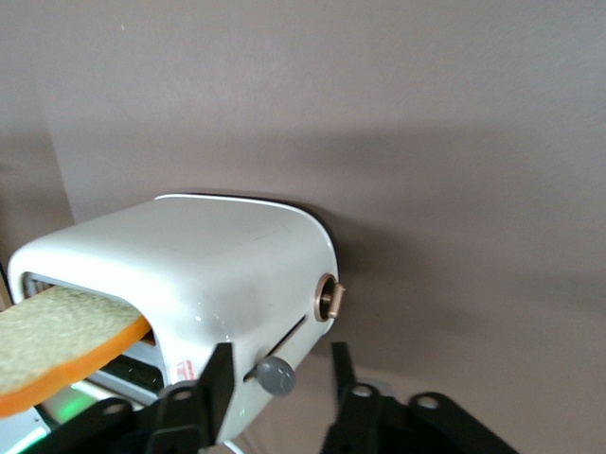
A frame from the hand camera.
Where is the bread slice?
Partly in the toaster slot
Figure out the three-component gripper-frame offset to the grey toaster button at 276,375. Roughly is fine. Spell it out.
Left zero inches / down one inch / forward two inches
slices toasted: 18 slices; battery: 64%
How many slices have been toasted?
18 slices
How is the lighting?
The light is soft and fairly dim, with shadows on the wall.
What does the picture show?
A white toaster lying tilted against a plain wall with a slice of bread sticking out, and black gripper fingers in the foreground.
Along the approach axis only, how far from the fingertips to the brass-ringed dial at 328,297? Roughly is fine. Spell it out.
Five inches
